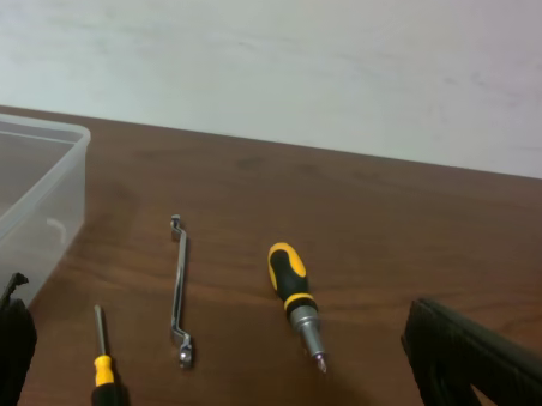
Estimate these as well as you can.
Straight-line distance, the wrench at <180, 335> to the screwdriver at <284, 262>: 108 millimetres.
Judging from the image, the screwdriver at <284, 262> is about 100 millimetres long.
The real width of the screwdriver at <284, 262> is roughly 23 millimetres.
